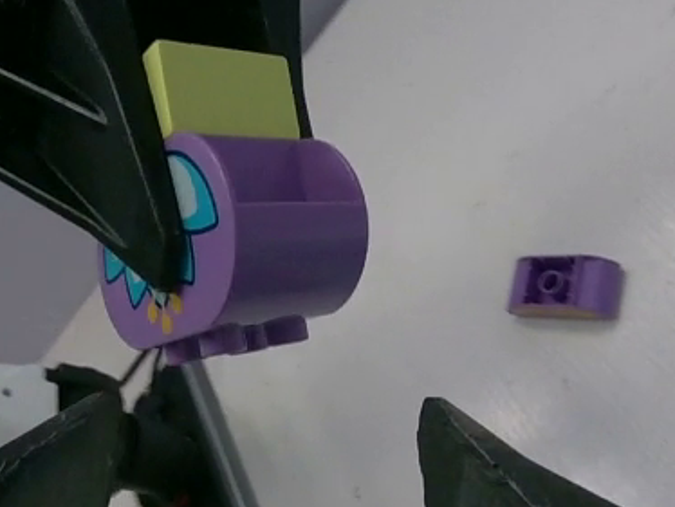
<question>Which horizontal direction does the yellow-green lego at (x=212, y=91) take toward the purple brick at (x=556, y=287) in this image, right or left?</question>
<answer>Right.</answer>
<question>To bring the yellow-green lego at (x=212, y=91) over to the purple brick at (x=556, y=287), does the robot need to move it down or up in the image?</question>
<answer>Down.</answer>
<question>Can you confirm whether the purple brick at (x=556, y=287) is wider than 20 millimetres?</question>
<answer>Yes.</answer>
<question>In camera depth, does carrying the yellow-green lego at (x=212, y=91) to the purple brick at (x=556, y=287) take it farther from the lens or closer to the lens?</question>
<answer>Farther.</answer>
